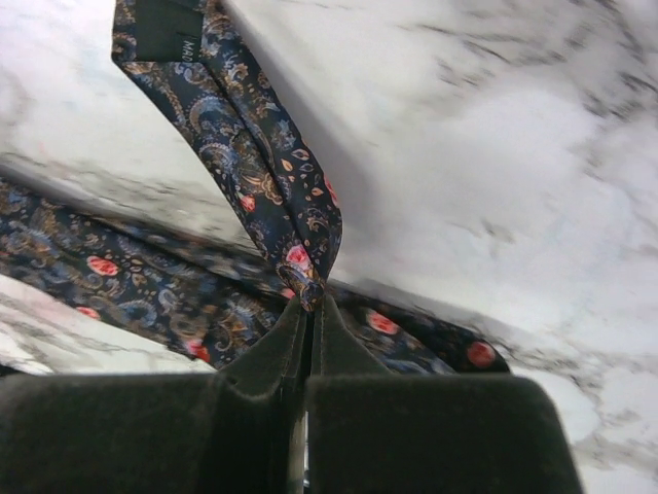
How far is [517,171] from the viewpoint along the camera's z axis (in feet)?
0.42

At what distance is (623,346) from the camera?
17.0 centimetres

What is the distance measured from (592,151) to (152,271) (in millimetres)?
167

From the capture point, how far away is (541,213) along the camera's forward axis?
0.14 meters

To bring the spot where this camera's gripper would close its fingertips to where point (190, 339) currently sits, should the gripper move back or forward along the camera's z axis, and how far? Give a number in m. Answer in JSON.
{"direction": "forward", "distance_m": 0.025}

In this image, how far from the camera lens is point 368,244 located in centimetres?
15.6

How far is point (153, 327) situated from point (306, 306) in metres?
0.09

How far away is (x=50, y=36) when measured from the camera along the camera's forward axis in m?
0.12

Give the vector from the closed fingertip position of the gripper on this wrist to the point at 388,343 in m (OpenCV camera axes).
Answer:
(0.029, 0.019, 0.019)

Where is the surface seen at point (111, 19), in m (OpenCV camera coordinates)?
(-0.064, -0.067, 0.116)

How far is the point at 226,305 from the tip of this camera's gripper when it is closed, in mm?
44

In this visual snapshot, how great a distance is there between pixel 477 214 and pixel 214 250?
105 millimetres

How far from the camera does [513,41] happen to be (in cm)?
10.4

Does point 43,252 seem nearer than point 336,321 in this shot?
No

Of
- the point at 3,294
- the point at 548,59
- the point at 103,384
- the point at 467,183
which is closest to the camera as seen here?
the point at 103,384

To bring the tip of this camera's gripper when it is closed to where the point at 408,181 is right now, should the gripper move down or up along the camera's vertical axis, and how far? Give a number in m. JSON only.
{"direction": "up", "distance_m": 0.042}

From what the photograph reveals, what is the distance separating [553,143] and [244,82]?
0.09m

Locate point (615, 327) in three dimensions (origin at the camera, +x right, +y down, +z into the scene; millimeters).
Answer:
(116, 32, 164)

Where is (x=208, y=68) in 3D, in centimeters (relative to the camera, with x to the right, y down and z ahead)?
(-3.5, -5.1, 11.4)

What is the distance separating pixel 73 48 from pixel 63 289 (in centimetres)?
10.6

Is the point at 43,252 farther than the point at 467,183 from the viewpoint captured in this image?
Yes

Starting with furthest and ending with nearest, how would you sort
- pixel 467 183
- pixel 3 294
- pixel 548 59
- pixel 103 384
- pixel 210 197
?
1. pixel 3 294
2. pixel 210 197
3. pixel 467 183
4. pixel 548 59
5. pixel 103 384

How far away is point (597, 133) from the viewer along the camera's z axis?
115mm

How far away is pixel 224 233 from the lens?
0.16m

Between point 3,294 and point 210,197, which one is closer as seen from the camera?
point 210,197

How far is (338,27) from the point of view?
0.11 meters

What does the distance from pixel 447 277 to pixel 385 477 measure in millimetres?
138
